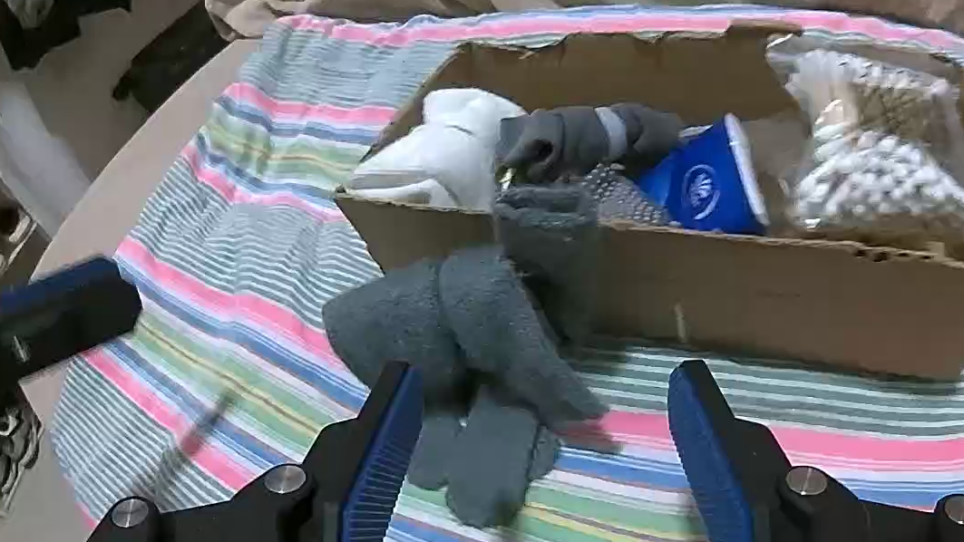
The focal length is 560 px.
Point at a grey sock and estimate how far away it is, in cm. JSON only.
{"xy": [579, 139], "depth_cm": 21.8}
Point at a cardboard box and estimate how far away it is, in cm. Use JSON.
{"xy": [808, 303], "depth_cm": 15.9}
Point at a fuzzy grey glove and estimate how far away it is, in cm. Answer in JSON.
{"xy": [482, 357], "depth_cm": 18.0}
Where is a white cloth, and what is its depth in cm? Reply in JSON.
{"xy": [444, 158], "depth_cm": 22.5}
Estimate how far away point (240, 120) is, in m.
0.404
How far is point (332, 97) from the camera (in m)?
0.404
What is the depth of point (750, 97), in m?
0.244
